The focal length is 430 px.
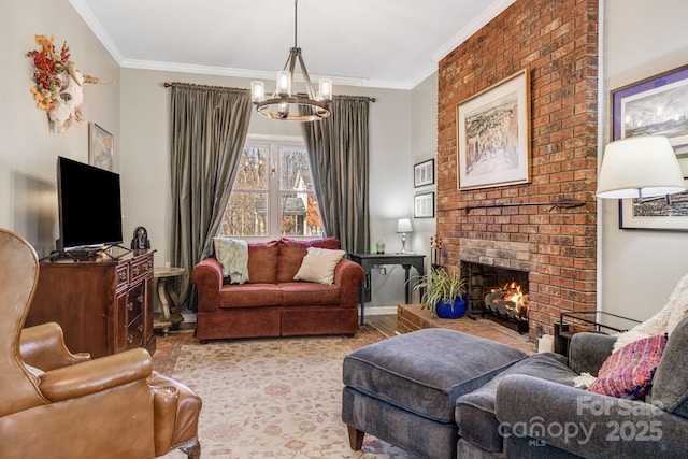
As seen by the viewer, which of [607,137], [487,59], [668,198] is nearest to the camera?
[668,198]

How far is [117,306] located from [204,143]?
8.22 ft

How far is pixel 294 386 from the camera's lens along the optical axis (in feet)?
9.68

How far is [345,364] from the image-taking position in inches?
84.0

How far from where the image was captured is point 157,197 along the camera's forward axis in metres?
4.79

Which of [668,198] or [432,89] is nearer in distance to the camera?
[668,198]

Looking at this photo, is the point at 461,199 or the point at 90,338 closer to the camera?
the point at 90,338

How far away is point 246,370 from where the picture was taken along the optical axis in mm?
3283

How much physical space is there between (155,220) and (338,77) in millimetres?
2688

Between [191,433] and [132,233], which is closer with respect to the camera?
[191,433]

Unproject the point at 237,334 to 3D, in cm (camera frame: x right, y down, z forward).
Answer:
(-100, 99, 405)

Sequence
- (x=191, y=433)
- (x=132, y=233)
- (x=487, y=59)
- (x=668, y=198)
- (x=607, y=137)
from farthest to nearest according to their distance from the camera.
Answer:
(x=132, y=233) > (x=487, y=59) > (x=607, y=137) > (x=668, y=198) > (x=191, y=433)

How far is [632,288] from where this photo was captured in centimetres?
242

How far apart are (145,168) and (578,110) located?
165 inches

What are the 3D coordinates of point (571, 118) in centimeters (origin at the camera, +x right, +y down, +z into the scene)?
(144, -70, 274)

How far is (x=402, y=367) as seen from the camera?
1.91m

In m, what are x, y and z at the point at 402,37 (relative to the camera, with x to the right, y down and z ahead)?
(0.55, -1.81, 4.06)

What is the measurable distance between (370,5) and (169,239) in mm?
3163

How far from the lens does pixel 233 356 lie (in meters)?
3.64

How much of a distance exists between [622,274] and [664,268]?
0.25m

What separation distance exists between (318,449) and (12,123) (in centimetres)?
249

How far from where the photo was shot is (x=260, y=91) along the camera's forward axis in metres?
3.04

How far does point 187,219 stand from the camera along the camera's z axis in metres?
4.73
